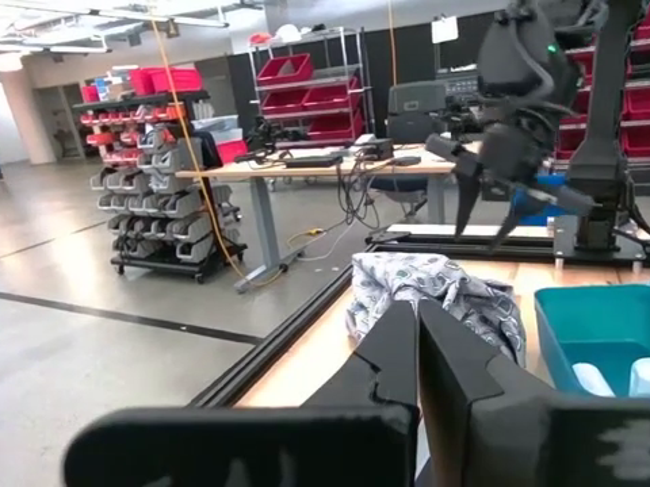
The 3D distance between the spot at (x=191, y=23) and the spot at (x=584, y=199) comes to 595 centimetres.
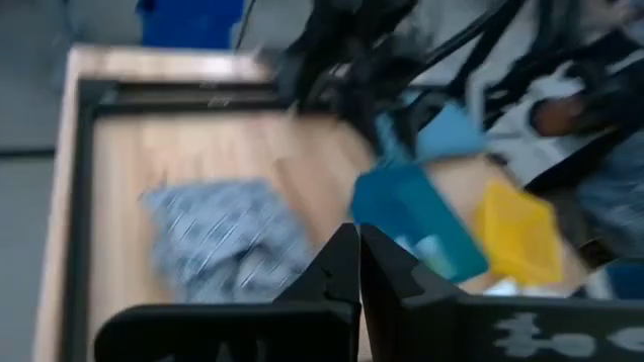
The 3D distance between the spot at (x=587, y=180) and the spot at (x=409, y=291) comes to 77 centimetres.
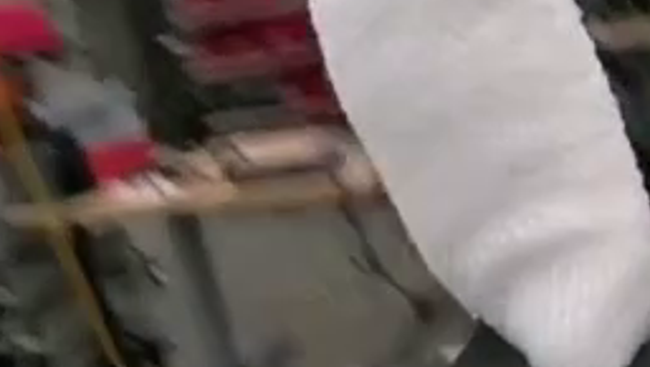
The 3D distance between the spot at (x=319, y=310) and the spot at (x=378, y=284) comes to 26 centimetres.
